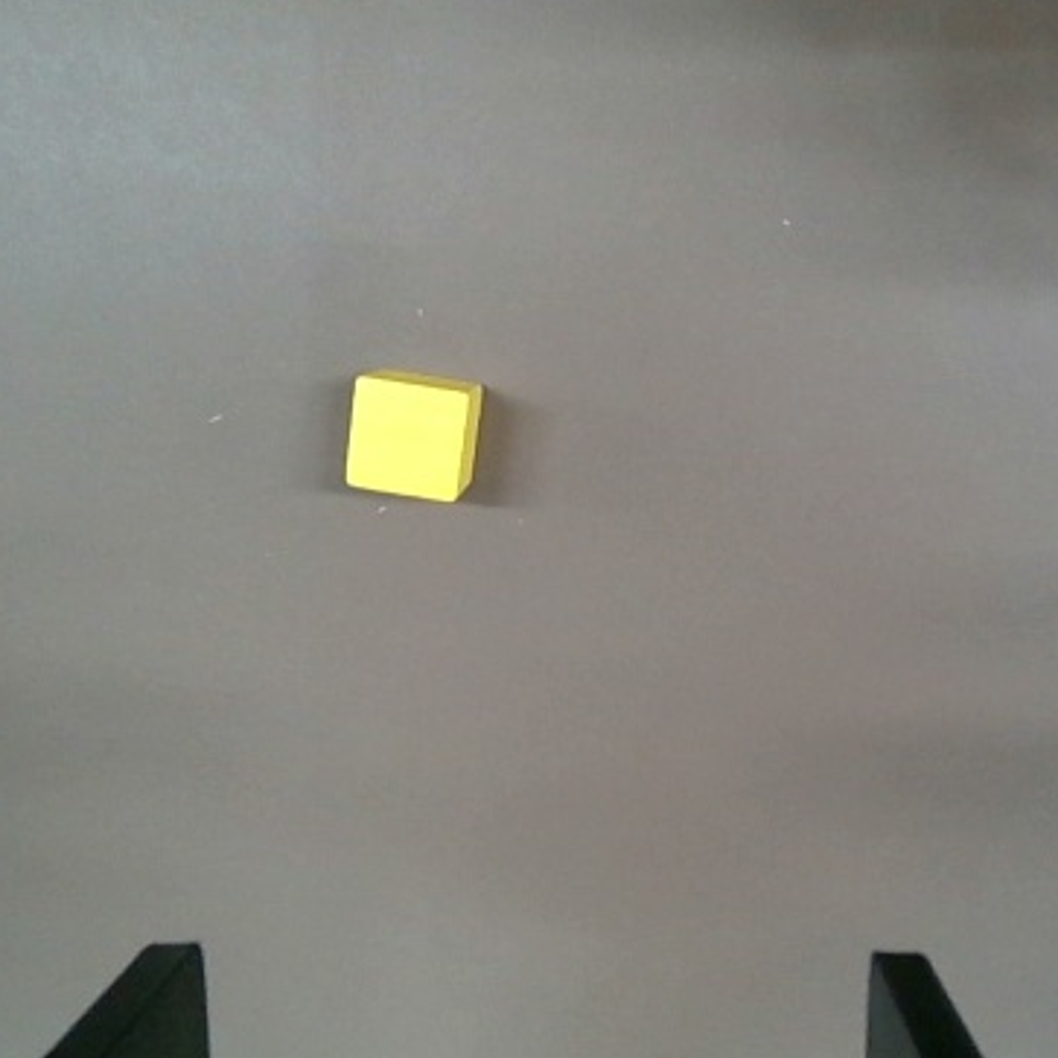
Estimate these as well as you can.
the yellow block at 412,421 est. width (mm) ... 53
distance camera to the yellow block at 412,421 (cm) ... 49.0
